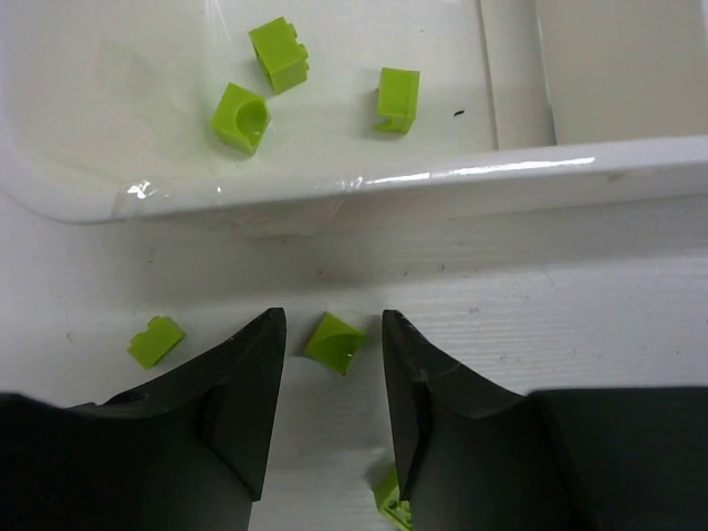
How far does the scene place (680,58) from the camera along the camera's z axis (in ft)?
0.326

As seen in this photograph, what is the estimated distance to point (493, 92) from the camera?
0.157 meters

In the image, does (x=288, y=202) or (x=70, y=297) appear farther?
(x=70, y=297)

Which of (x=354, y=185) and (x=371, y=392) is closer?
(x=354, y=185)

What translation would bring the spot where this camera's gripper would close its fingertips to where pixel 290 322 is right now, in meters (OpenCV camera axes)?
(-0.018, 0.002, 0.004)

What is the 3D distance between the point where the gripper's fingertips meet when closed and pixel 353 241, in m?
0.028

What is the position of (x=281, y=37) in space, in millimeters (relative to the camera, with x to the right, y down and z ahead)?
(-25, -77, 140)

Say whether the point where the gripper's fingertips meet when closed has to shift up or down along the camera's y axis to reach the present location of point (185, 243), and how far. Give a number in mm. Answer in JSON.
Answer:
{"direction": "up", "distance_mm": 26}

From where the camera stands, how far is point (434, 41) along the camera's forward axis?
0.519 ft

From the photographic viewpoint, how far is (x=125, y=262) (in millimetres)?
150

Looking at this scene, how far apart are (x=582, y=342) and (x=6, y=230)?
21.0cm

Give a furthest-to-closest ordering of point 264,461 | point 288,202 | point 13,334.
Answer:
point 13,334, point 264,461, point 288,202

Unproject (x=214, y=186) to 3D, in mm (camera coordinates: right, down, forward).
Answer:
(-21, -13, 63)

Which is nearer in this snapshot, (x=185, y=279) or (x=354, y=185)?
(x=354, y=185)

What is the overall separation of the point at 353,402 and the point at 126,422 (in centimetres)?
11.6

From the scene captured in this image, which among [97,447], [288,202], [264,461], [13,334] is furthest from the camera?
[13,334]

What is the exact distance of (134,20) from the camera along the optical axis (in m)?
0.150

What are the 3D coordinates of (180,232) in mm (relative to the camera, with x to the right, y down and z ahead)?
(-62, -14, 152)

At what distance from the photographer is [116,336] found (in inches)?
5.87

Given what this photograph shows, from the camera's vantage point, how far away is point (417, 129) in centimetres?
15.7

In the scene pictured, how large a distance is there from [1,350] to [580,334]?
206 millimetres

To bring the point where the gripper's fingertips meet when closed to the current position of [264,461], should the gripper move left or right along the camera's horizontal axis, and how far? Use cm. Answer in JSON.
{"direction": "left", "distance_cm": 1.8}

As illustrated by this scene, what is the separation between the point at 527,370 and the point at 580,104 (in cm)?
9.3

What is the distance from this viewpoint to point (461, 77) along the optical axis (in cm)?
15.8

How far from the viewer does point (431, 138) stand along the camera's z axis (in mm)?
157

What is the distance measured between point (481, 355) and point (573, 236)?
0.057 m

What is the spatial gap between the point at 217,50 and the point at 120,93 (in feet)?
0.122
